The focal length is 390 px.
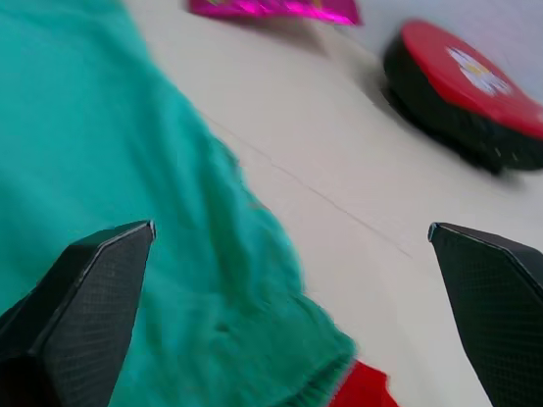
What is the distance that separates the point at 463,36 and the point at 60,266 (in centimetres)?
61.3

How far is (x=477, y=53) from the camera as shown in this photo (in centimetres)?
53.5

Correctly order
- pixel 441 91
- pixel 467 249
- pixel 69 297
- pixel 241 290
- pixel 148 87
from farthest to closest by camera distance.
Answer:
pixel 441 91
pixel 148 87
pixel 241 290
pixel 467 249
pixel 69 297

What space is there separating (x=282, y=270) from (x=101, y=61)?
7.52 inches

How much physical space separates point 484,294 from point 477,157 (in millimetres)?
448

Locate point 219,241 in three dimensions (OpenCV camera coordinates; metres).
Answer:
(-0.026, 0.019, 0.191)

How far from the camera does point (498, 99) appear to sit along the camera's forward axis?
44.1 centimetres

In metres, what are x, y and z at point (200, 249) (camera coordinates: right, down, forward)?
(-0.034, 0.022, 0.187)

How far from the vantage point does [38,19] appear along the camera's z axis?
265mm

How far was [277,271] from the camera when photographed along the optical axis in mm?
184

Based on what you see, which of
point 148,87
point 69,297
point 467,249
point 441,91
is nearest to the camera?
point 69,297

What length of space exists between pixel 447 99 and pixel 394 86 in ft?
0.216

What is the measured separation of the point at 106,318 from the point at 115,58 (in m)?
0.238

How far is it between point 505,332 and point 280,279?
118 mm

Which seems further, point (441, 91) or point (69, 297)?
point (441, 91)

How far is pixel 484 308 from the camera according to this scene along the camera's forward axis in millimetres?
78

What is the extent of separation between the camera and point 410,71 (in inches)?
17.48

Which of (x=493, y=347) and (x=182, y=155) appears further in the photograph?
(x=182, y=155)

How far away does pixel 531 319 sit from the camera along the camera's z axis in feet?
0.210

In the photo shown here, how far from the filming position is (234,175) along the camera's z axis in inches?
9.63

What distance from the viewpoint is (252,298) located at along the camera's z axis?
0.552 feet

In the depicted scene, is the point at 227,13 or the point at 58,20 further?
the point at 227,13

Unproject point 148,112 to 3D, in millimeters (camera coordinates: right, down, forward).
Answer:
(-75, -56, 238)
